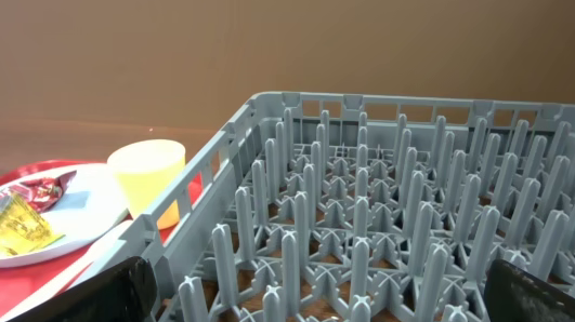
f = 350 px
would 0.4 meters of forward travel leave the gripper short of the yellow wrapper
Answer in JSON.
Answer: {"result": false}
would 0.4 meters of forward travel leave the gripper short of the yellow cup
Answer in JSON.
Answer: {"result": false}
What left-right shift would put the TCP in line with the yellow cup? Give it in m. Answer in JSON. Positive means right.
Answer: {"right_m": -0.189}
How far left or right of the fingertips is the yellow wrapper? Give it in m. Answer in JSON. Positive means right.
Answer: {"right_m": -0.305}
